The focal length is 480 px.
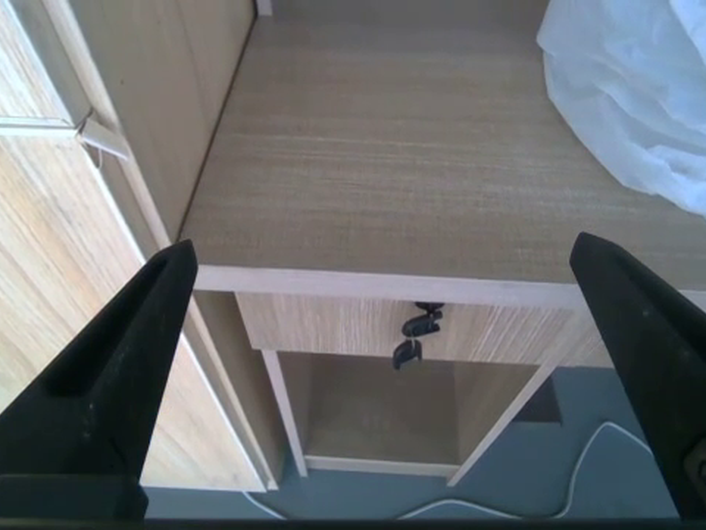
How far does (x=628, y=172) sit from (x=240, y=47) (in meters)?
0.33

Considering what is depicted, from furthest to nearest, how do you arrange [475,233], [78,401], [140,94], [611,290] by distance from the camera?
[475,233]
[140,94]
[611,290]
[78,401]

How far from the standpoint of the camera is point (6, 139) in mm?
212

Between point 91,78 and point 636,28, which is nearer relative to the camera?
point 91,78

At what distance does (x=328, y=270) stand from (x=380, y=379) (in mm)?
587

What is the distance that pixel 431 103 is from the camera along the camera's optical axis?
399mm

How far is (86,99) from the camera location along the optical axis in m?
0.21

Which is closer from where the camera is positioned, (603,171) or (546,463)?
(603,171)

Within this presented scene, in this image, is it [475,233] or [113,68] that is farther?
[475,233]

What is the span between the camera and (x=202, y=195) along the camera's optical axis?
33.1 centimetres

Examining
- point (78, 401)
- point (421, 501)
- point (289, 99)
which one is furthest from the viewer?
point (421, 501)

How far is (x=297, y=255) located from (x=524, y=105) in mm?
237

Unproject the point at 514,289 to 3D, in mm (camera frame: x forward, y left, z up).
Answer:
(303, -100, -16)

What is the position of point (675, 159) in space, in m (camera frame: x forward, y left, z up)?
(0.319, -0.210, 0.068)

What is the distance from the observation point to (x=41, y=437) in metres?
0.07

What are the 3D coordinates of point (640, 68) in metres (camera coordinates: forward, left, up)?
(0.323, -0.189, 0.129)

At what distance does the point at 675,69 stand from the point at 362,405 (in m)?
0.65

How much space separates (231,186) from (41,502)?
29.3 cm

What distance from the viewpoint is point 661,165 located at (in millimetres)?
320

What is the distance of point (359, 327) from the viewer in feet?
1.23

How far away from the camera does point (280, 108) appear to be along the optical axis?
39.1cm

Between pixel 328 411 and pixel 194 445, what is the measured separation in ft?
0.91

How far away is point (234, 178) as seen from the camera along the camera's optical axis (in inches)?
13.44
